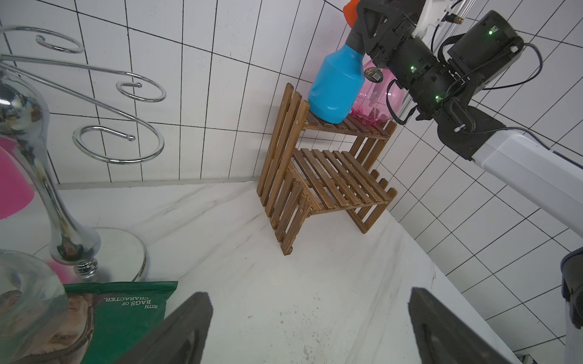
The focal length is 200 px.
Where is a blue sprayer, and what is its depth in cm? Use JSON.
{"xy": [335, 85], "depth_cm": 38.3}
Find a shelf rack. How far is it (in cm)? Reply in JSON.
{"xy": [334, 179], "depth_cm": 50.5}
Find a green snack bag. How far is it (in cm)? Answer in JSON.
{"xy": [126, 312], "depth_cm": 26.6}
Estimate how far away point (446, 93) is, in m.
0.27
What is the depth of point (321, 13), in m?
0.45
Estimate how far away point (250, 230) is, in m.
0.48
